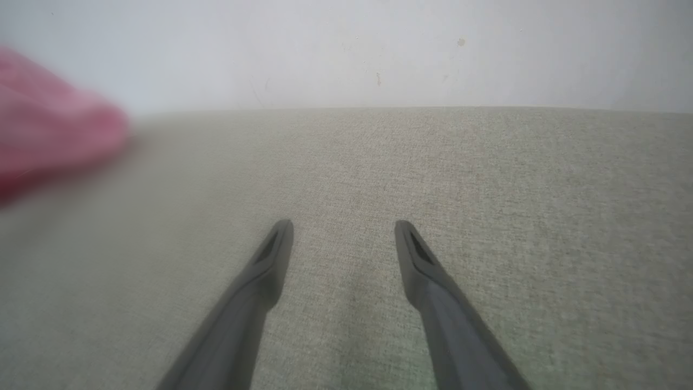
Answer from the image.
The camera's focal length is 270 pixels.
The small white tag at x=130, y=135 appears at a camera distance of 14 inches.
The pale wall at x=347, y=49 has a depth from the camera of 17 inches.
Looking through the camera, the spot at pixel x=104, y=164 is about 11 inches away.
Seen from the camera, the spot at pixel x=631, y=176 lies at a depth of 6 inches.
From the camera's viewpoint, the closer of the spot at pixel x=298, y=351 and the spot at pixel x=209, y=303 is the spot at pixel x=298, y=351.
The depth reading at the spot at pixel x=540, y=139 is 8 inches.
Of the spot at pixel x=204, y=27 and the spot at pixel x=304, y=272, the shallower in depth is the spot at pixel x=304, y=272.
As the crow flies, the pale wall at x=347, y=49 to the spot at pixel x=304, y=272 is 16 inches.
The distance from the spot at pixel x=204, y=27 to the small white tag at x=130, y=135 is 11 inches.
